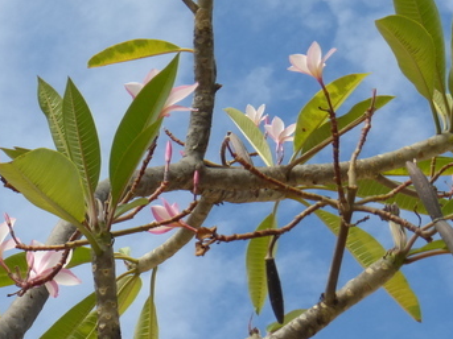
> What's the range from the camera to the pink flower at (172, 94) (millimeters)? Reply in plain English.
The camera is separated from the pink flower at (172, 94) by 1362mm.
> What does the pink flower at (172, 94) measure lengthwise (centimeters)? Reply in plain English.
The overall length of the pink flower at (172, 94) works out to 8cm.
